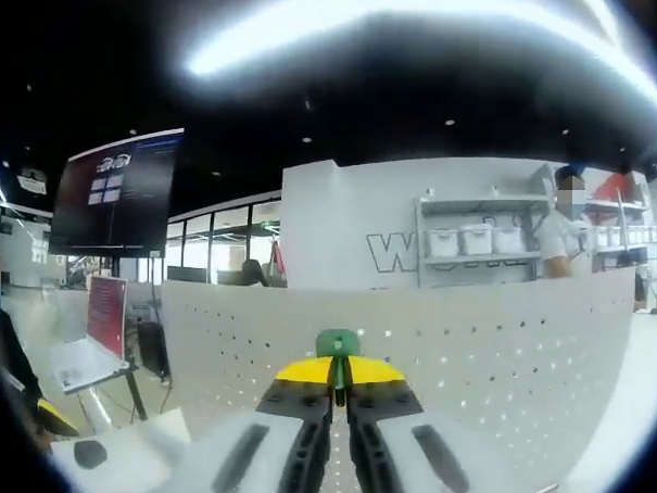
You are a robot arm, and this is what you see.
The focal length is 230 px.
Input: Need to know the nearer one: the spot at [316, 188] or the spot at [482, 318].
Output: The spot at [482, 318].
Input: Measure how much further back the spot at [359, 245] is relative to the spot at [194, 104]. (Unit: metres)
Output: 1.02 meters.
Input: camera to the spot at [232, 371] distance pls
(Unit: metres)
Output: 0.24 meters.
